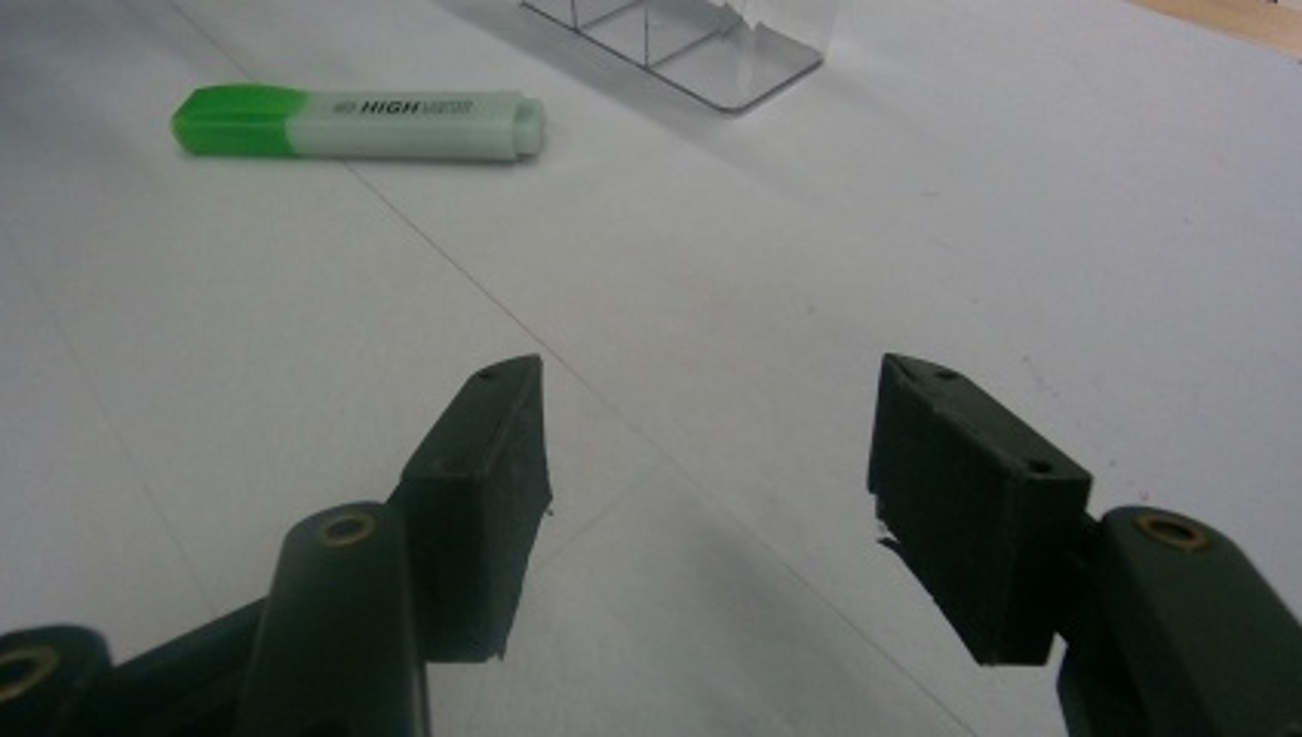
**Please work out how wide the highlighter near x=237, y=118 is. In m, please.**
0.021

**Measure the highlighter near x=237, y=118 for me, longest side. In m, please.**
0.122

**How far into the scene is the highlighter near x=237, y=118, counting from the camera? In m, please.**
0.217

